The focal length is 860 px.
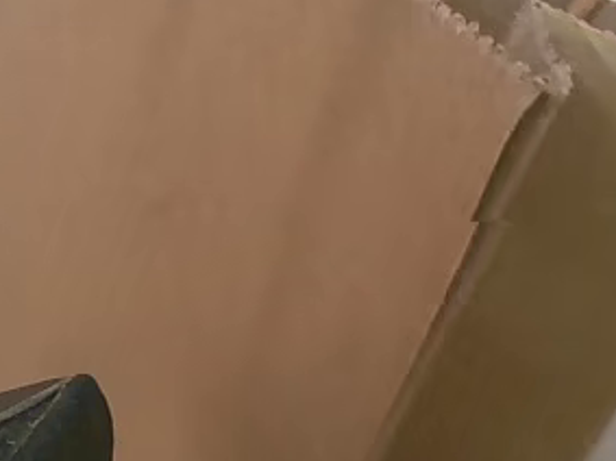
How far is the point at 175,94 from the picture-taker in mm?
136

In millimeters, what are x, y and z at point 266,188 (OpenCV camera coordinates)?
(-6, -6, 121)

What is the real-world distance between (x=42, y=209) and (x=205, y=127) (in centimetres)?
5.0

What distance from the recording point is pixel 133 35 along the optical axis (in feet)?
0.473

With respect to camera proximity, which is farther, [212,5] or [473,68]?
[212,5]

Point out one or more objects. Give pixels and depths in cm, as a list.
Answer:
- bag [240, 253]: 12.4 cm

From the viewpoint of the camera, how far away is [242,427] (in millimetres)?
121

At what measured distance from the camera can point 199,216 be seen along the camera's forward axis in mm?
131

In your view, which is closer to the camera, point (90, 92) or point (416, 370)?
point (416, 370)

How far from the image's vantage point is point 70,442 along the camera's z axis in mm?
82

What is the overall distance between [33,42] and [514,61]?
105mm

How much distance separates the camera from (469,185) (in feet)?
0.321

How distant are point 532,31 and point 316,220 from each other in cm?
3.5

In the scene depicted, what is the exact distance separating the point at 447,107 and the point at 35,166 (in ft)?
0.310

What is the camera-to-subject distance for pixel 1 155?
179 millimetres

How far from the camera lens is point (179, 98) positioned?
5.33 inches

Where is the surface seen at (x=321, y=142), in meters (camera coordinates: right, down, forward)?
(0.002, -0.011, 0.114)
